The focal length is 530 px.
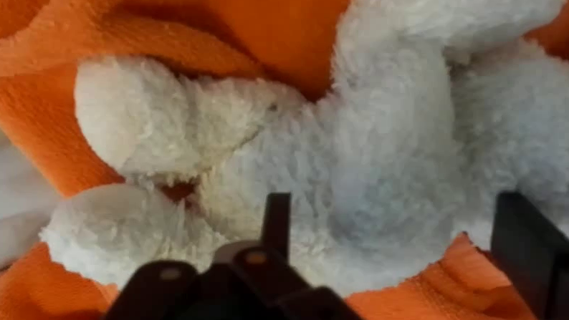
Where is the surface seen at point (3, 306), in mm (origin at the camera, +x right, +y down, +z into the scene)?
(-137, 72, 259)

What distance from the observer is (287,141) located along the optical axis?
18.3 centimetres

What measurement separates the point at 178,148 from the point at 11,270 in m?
0.145

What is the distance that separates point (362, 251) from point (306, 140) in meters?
0.042

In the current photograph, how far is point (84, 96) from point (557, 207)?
0.150 metres

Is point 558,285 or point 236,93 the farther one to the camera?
point 236,93

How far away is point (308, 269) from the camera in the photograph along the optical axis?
7.06 inches

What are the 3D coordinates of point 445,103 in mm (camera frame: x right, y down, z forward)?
(50, -18, 163)

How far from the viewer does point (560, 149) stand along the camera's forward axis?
148 mm

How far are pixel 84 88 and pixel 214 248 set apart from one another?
2.73 inches

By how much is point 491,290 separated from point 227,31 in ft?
0.562

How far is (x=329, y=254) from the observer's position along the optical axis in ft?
0.574

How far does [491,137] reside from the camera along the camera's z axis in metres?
0.159

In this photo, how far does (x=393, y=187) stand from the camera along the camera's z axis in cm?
16.1

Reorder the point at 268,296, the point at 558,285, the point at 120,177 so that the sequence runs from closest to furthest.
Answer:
1. the point at 268,296
2. the point at 558,285
3. the point at 120,177

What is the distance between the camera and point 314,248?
0.175 meters

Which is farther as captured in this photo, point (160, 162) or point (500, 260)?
point (160, 162)

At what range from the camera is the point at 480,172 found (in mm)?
161

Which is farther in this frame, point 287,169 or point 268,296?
point 287,169

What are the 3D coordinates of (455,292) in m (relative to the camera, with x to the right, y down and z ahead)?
(0.077, 0.060, 0.236)

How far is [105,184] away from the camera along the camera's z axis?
20.1 cm

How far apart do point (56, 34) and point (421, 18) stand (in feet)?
0.371

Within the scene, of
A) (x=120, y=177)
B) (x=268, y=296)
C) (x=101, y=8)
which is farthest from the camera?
(x=120, y=177)
